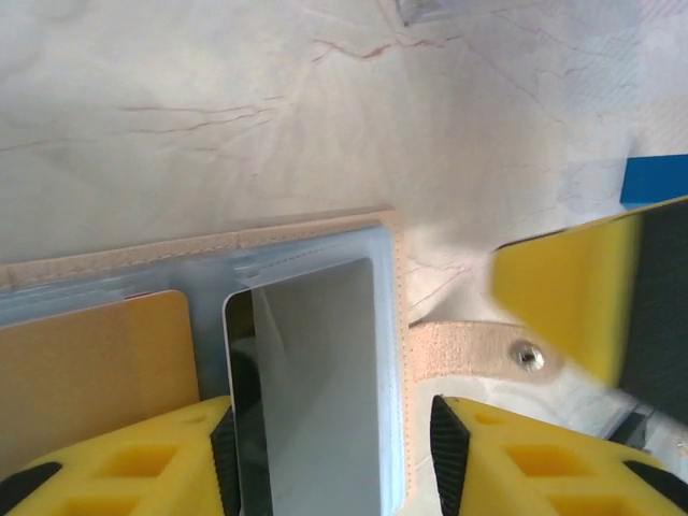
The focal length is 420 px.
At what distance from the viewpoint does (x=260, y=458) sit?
4.20 inches

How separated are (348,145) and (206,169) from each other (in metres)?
0.04

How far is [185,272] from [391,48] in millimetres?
91

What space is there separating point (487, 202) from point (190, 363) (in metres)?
0.13

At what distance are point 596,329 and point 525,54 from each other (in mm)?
144

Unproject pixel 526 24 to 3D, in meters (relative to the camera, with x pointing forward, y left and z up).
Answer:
(0.179, -0.081, 0.101)

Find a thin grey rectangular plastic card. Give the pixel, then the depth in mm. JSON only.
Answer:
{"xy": [317, 364], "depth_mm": 116}

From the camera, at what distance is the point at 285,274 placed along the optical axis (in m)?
0.11

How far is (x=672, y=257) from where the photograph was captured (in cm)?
7.7

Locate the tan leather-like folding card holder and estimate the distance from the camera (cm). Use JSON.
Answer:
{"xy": [302, 225], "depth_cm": 11.3}

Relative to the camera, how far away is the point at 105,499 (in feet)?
0.18

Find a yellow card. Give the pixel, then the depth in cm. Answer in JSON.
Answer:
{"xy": [97, 364], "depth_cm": 7.7}

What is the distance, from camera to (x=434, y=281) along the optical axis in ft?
0.51

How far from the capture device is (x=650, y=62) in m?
0.30

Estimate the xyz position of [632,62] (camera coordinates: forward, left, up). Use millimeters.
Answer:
(271, -191, 128)

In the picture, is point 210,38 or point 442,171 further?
point 442,171

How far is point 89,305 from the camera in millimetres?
77

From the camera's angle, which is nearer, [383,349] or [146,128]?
[146,128]

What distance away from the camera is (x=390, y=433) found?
134 mm
